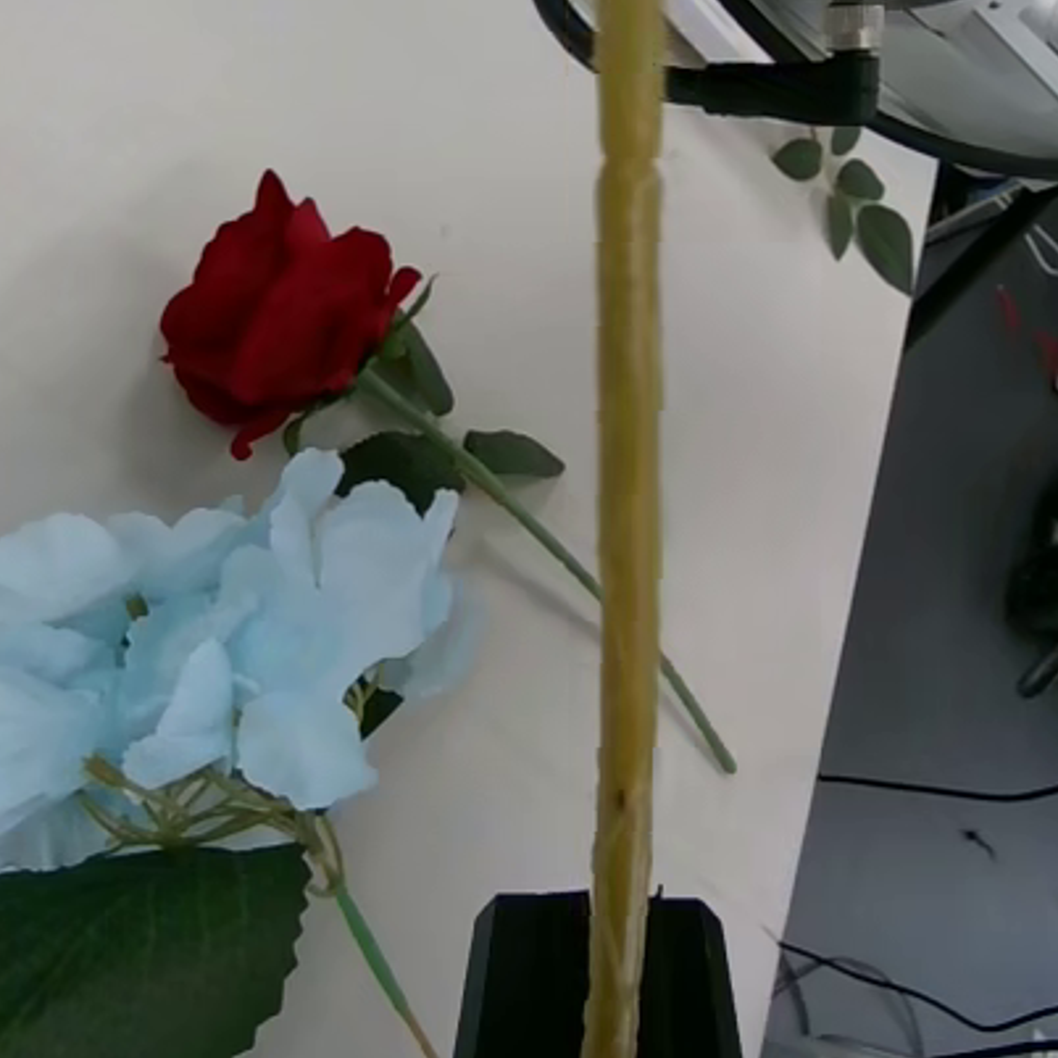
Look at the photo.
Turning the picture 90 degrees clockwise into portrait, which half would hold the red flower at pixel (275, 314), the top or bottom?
Top
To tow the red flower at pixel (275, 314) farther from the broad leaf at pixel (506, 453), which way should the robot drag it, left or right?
Left
